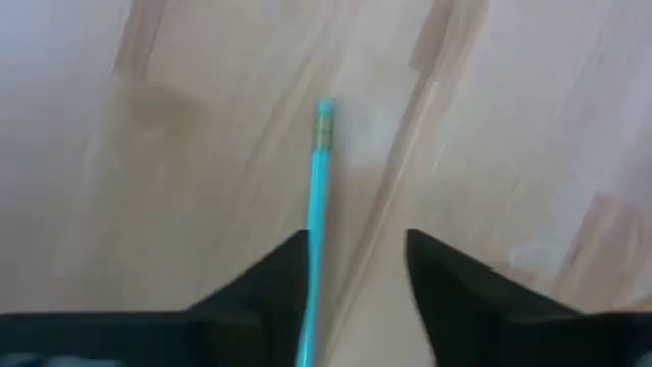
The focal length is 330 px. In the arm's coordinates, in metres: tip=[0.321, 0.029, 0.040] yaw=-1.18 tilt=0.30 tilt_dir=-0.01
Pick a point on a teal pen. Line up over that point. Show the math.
Teal pen: pixel (318, 220)
Spot straight below the gripper: (342, 224)
Gap right in the image ≈ -0.011 m
Gap up in the image ≈ 0.002 m
Image right, in the arm's axes = (cos(yaw), sin(yaw)) = (cos(-1.18), sin(-1.18)) = (0.381, -0.925)
Image up, in the arm's axes = (-sin(yaw), cos(yaw)) = (0.925, 0.381)
Move = gap right × image right + gap up × image up = -0.011 × (0.381, -0.925) + 0.002 × (0.925, 0.381) = (-0.002, 0.011) m
Goal = tip + move = (0.321, 0.029) + (-0.002, 0.011) = (0.319, 0.040) m
Distance to move = √((-0.002)² + 0.011²) = 0.011 m
Lined up already (within 0.02 m)? 0.011 < 0.02, so yes
